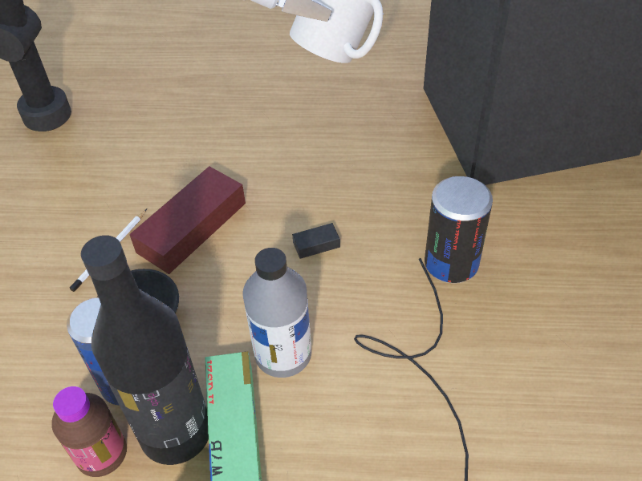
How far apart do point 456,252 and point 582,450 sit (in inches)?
9.65

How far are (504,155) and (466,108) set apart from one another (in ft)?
0.25

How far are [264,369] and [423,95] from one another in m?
0.51

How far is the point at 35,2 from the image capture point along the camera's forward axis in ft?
4.31

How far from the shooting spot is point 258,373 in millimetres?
830

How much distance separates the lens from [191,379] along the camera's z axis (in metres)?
0.69

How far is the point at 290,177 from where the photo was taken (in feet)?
3.35

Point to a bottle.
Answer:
(278,315)

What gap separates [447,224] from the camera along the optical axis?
32.25 inches

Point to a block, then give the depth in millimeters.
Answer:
[188, 220], 929 millimeters

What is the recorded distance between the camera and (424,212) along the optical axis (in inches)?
38.26

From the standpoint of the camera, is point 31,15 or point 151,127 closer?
point 31,15

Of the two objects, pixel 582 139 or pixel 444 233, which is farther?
pixel 582 139

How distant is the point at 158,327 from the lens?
2.038 ft

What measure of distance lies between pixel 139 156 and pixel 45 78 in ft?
0.56

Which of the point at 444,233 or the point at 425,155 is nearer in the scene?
the point at 444,233

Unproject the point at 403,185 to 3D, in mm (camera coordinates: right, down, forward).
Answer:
(110, -73, 1004)

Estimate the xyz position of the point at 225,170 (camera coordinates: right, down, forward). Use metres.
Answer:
(-0.131, -0.096, 1.033)

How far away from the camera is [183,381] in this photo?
0.68 metres
